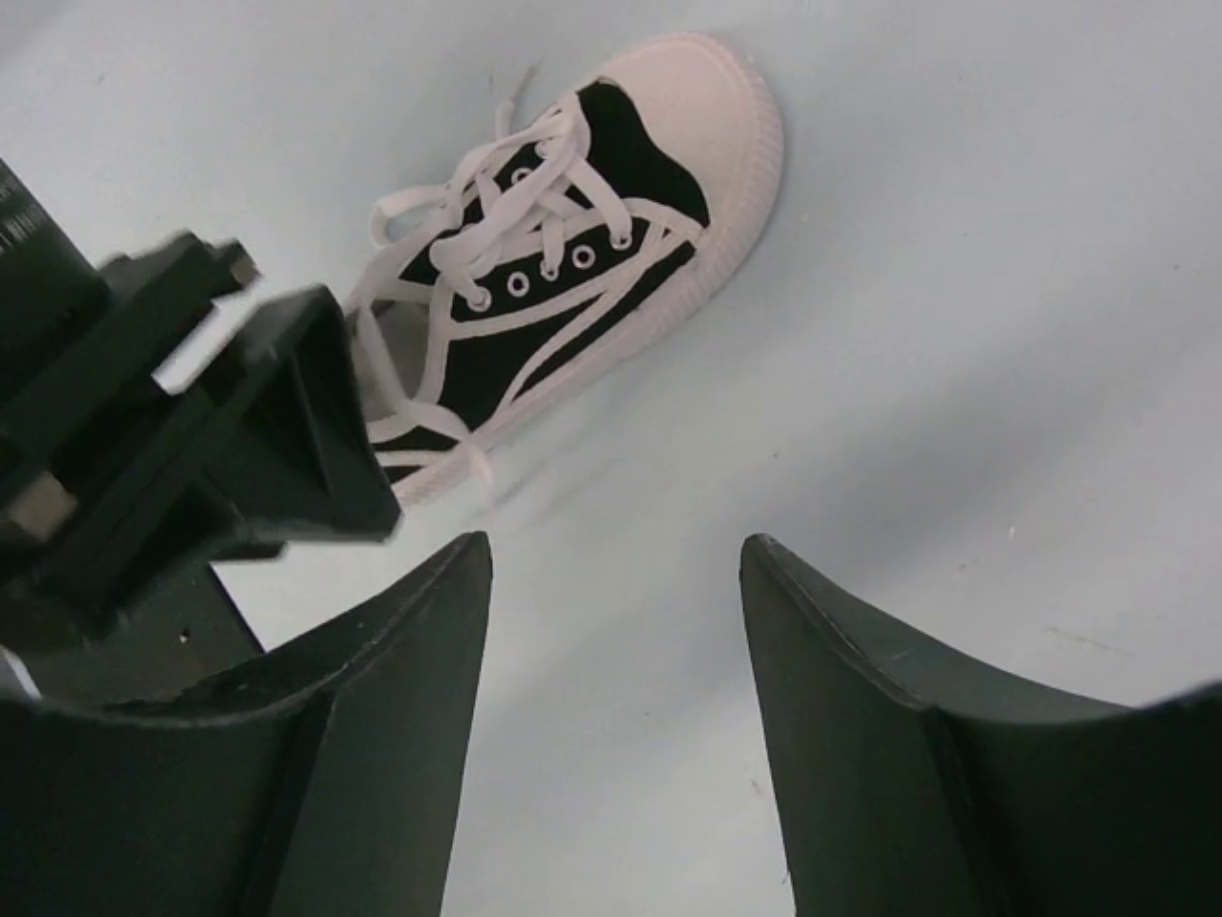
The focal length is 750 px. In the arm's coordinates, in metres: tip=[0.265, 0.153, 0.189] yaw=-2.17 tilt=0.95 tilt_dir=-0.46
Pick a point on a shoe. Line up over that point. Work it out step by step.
Shoe: pixel (579, 234)
Spot straight below the gripper: (698, 521)
Gap right in the image ≈ -0.037 m
Gap up in the image ≈ 0.109 m
Image right, in the arm's axes = (cos(yaw), sin(yaw)) = (cos(-2.17), sin(-2.17)) = (-0.564, -0.826)
Image up, in the arm's axes = (-sin(yaw), cos(yaw)) = (0.826, -0.564)
Move = gap right × image right + gap up × image up = -0.037 × (-0.564, -0.826) + 0.109 × (0.826, -0.564) = (0.111, -0.031) m
Goal = tip + move = (0.265, 0.153) + (0.111, -0.031) = (0.376, 0.122) m
Distance to move = √(0.111² + (-0.031)²) = 0.115 m
Lined up already (within 0.02 m)? 0.115 ≥ 0.02, so no
